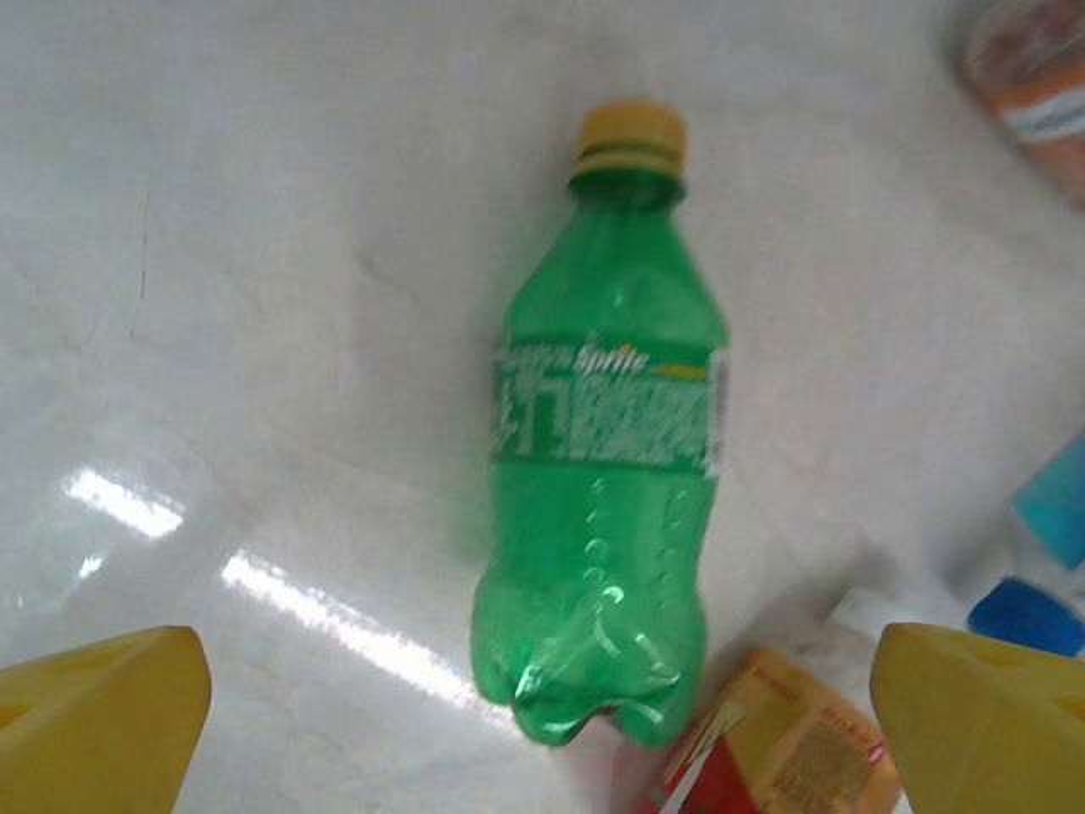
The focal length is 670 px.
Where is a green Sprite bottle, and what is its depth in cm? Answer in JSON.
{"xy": [602, 492], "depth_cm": 15.3}
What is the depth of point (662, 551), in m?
0.16
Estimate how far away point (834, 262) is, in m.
0.22
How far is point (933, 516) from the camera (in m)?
0.25
